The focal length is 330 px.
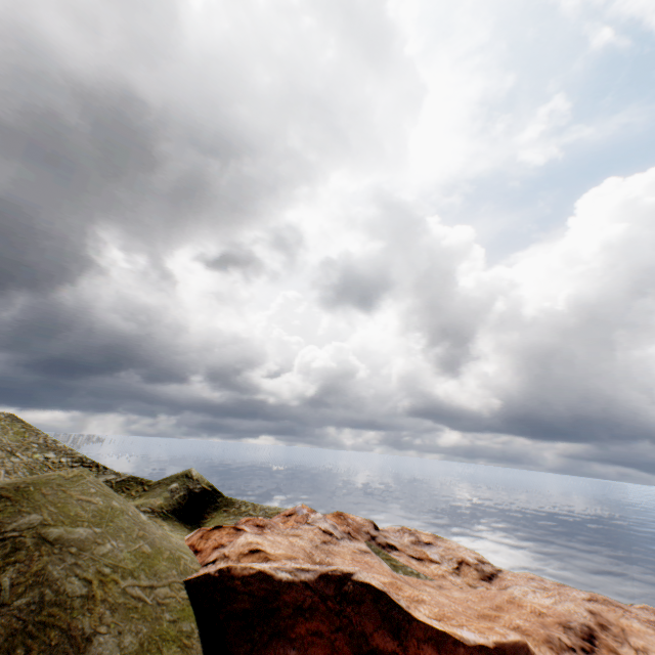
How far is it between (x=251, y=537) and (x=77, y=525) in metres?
10.8

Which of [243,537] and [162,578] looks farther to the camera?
[243,537]

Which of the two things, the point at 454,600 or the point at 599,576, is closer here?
the point at 454,600

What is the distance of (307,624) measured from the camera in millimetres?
17453

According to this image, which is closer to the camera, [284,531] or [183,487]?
[284,531]

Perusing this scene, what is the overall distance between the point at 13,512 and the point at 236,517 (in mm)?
22951

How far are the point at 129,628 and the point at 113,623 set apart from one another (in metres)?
0.75

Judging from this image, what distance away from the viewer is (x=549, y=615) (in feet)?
88.8

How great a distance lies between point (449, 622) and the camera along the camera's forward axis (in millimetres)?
19906

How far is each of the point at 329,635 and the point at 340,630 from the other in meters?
0.70

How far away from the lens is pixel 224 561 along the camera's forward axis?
20.1 meters

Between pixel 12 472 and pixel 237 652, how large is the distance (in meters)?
34.7

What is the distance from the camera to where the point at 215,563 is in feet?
65.3

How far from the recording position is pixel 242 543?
2202 centimetres

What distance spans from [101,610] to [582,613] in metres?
38.3

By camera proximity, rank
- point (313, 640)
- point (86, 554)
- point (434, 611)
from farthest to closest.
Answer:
point (434, 611), point (313, 640), point (86, 554)

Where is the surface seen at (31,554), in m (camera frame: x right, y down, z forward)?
(-12.94, 9.90, 14.30)

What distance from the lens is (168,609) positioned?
1608 cm

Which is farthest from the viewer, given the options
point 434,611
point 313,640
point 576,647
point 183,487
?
point 183,487

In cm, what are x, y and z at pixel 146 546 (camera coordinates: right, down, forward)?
(-1020, 1234, 1850)

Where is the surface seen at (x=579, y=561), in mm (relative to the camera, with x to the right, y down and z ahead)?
(59747, 55384, 77562)

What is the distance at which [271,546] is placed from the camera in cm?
2288

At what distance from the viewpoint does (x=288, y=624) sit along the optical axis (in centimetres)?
1742
